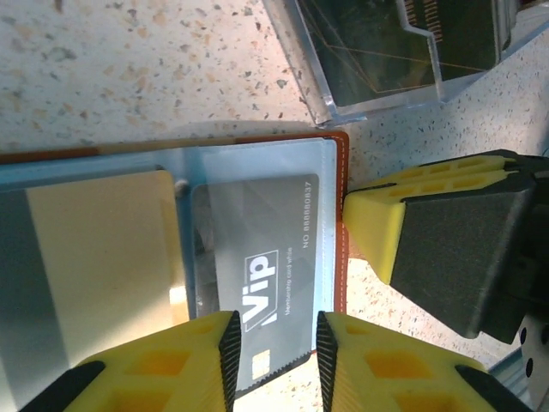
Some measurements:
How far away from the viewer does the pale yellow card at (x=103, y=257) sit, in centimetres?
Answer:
9.0
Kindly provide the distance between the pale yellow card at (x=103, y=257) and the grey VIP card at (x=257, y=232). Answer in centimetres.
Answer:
5.2
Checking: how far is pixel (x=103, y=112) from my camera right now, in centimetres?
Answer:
9.5
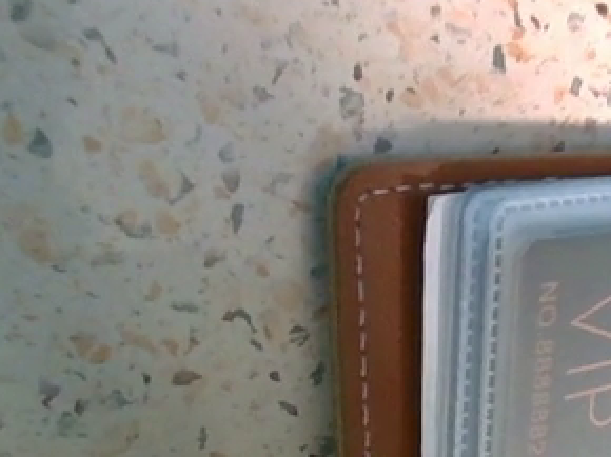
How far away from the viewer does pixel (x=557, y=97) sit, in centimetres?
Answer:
10.6
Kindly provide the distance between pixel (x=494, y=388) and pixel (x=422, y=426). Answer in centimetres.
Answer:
1.0
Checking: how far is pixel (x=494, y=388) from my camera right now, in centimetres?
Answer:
9.5
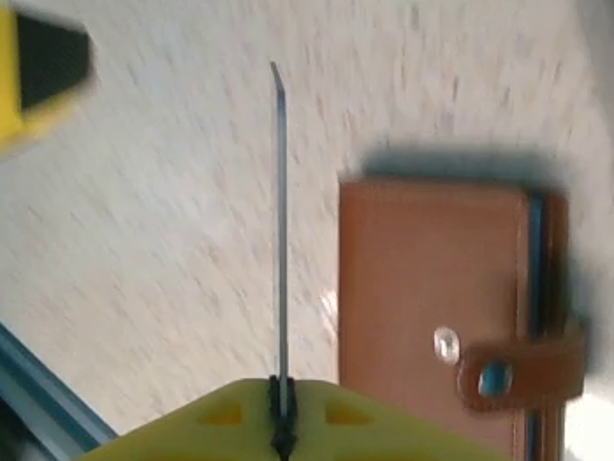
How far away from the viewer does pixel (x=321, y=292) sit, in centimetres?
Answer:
28.3
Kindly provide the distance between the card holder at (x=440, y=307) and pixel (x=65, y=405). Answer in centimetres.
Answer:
27.1
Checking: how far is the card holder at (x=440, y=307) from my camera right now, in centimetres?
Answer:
23.1
